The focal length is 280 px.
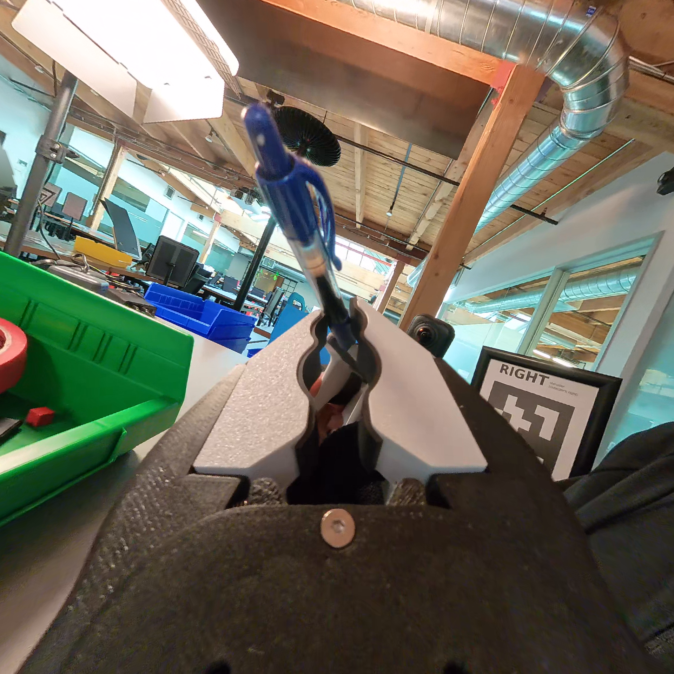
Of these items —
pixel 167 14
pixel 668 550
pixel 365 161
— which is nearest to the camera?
pixel 668 550

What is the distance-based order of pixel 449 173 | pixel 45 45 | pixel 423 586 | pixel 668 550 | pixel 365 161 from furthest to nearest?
pixel 365 161 → pixel 449 173 → pixel 45 45 → pixel 668 550 → pixel 423 586

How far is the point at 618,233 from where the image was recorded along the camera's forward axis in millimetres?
2182

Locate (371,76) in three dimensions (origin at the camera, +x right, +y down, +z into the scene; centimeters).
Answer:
(25.7, -191.7, 207.9)

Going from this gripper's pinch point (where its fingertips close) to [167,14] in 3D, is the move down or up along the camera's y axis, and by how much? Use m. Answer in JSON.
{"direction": "up", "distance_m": 0.418}

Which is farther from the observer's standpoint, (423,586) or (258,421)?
(258,421)

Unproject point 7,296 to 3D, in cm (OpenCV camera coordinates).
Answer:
(-27.6, -3.4, 23.7)

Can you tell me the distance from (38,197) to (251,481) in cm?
81.6

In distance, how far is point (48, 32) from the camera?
47.2 cm

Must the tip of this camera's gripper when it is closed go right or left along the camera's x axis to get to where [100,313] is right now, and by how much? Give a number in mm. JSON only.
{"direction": "left", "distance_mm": 199}

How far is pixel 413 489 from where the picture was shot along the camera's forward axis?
0.06 m

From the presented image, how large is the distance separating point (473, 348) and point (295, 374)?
4.64m

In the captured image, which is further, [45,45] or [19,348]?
[45,45]

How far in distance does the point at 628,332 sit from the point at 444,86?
2.04 metres

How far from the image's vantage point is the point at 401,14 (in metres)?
1.46

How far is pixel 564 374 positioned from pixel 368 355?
0.61 m

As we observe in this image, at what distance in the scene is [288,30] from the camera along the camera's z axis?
2076mm

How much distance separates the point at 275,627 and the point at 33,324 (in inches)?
12.48

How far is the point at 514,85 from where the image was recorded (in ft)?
5.45

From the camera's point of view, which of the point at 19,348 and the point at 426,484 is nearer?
the point at 426,484

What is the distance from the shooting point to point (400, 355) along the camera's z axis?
0.10 m

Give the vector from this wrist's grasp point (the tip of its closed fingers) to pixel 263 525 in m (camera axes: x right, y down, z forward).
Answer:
(-0.014, 0.050, -0.101)

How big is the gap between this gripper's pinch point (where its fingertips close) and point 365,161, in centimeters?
474.3

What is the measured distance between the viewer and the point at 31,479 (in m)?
0.13

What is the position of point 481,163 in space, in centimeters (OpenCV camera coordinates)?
(86.6, -104.2, 169.4)

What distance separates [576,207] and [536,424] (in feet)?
11.17

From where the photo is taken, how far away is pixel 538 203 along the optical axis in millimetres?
3419
